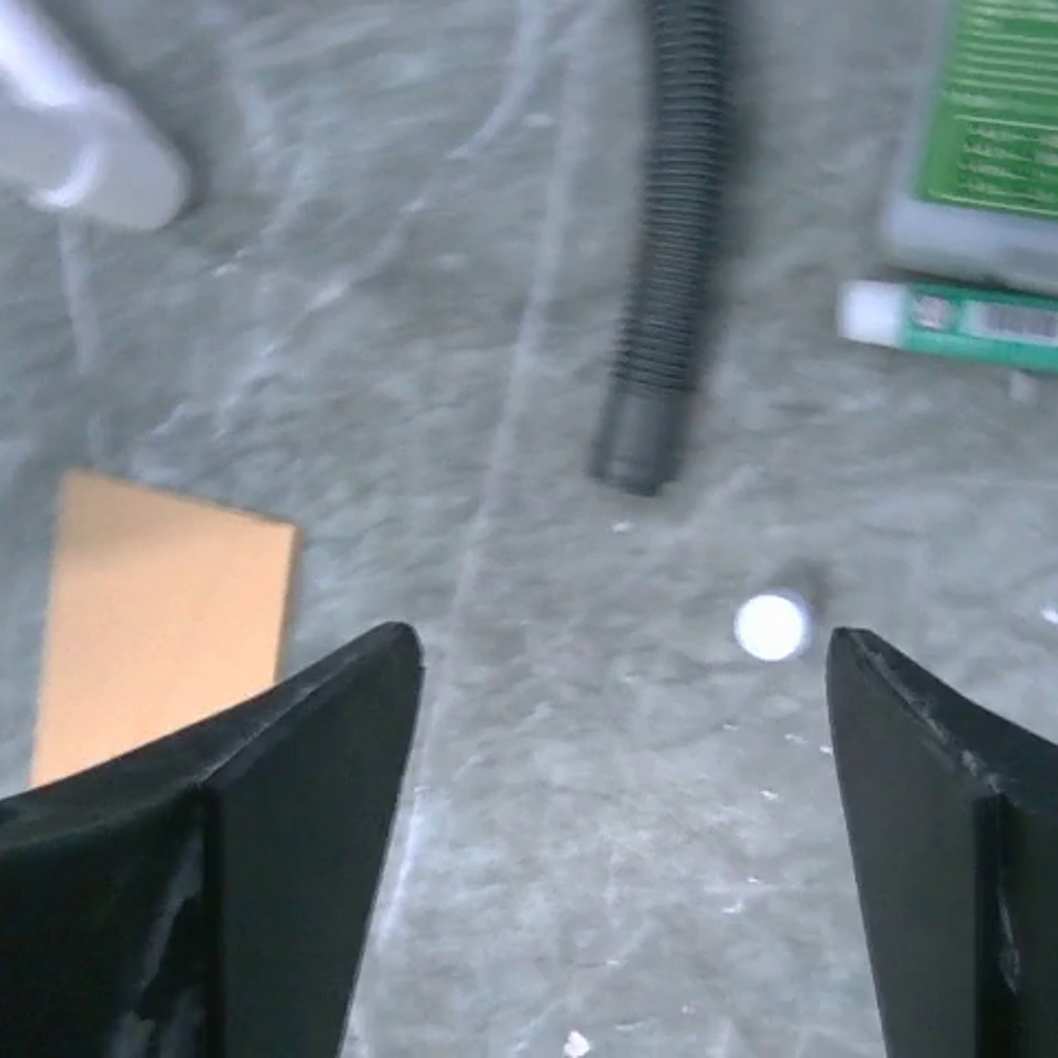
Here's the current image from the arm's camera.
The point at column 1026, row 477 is zero centimetres above the table.
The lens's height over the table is thirty centimetres.
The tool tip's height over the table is sixteen centimetres.
